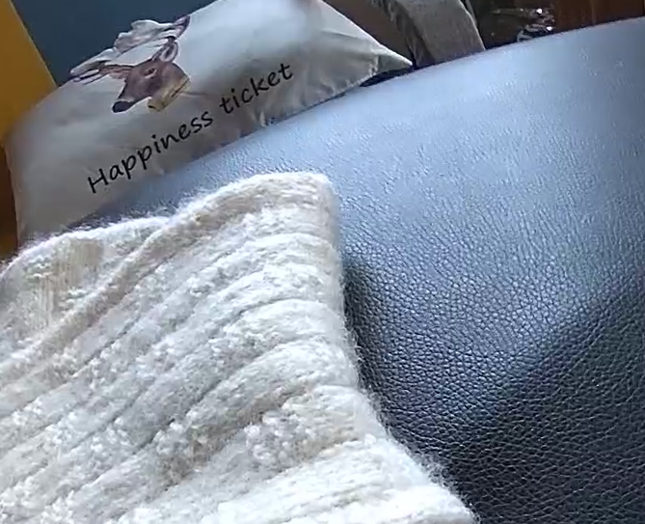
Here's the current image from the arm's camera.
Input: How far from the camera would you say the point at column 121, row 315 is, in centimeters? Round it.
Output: 18cm.
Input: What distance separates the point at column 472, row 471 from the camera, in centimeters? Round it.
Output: 13cm.
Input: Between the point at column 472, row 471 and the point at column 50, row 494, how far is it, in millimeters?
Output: 113mm.
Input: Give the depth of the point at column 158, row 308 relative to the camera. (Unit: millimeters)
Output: 171mm.
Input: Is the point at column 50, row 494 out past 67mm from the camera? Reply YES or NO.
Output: YES.
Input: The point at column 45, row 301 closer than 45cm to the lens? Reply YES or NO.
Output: YES.
